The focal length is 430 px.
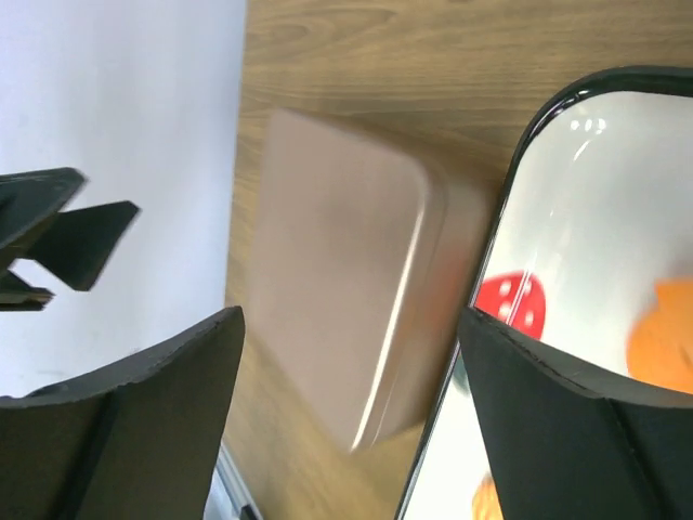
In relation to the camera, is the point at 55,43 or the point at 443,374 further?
the point at 55,43

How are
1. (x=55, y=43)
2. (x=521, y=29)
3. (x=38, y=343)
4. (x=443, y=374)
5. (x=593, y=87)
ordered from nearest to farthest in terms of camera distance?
(x=593, y=87)
(x=521, y=29)
(x=443, y=374)
(x=55, y=43)
(x=38, y=343)

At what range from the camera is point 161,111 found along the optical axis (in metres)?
0.532

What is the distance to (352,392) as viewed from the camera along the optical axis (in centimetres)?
24.2

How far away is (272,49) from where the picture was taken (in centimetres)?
44.6

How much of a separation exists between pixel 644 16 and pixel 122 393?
0.230 meters

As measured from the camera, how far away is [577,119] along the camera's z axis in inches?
7.56

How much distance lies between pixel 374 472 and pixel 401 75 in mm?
306

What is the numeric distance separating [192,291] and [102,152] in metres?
0.229

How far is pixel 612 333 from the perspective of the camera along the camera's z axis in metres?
0.188

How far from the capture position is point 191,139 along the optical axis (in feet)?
1.843

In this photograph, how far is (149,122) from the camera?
529mm

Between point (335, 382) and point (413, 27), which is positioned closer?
point (335, 382)

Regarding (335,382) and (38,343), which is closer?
(335,382)

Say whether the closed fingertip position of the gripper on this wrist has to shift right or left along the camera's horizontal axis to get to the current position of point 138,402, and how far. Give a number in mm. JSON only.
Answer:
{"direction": "left", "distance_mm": 41}

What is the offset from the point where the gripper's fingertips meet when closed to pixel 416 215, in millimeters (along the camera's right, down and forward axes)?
(31, -39, 45)

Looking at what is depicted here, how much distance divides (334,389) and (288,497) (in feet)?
0.955

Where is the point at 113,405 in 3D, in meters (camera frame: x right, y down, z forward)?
(-0.043, 0.025, 0.075)

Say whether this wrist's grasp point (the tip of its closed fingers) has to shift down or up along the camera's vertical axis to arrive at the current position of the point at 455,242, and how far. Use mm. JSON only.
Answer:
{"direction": "up", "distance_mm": 27}

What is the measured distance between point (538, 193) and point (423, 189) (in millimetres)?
64

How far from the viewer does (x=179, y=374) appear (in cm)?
10.3

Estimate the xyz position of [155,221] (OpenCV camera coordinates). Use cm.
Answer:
(-26.7, -5.7, 57.4)

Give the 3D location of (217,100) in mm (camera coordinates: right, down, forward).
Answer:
(-179, -217, 561)

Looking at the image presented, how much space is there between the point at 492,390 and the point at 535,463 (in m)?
0.028

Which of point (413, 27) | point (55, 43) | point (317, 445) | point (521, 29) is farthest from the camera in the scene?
point (55, 43)

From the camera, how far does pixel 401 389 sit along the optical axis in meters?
0.241

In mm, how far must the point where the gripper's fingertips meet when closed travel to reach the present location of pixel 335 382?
119
